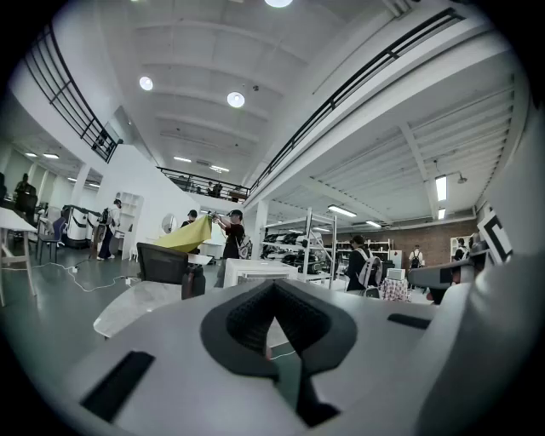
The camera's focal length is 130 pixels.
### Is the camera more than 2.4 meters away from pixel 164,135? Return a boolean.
True

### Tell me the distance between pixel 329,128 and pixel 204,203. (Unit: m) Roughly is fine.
5.00 meters

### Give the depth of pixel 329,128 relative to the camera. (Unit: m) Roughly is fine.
1.40 meters

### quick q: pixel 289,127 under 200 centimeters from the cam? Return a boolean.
False

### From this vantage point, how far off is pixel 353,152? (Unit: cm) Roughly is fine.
150 centimeters

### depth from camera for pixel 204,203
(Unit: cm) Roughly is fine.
488 centimeters

